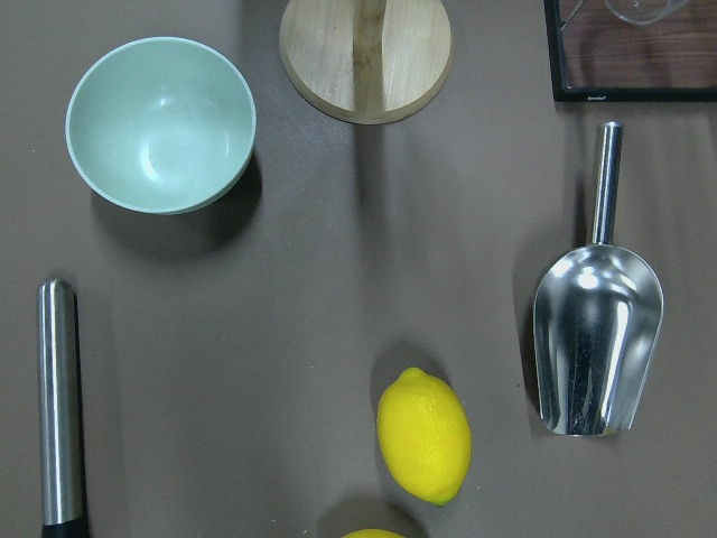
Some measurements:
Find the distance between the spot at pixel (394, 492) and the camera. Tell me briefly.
Estimated at 39 cm.

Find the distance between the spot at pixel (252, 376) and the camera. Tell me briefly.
Estimated at 40 cm.

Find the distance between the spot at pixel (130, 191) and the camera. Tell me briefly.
Estimated at 39 cm.

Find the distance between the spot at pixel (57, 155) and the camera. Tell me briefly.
Estimated at 42 cm.

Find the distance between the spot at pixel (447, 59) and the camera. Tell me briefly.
Estimated at 44 cm.

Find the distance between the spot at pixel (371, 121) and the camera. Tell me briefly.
Estimated at 44 cm.

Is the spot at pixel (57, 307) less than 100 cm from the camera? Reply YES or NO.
YES

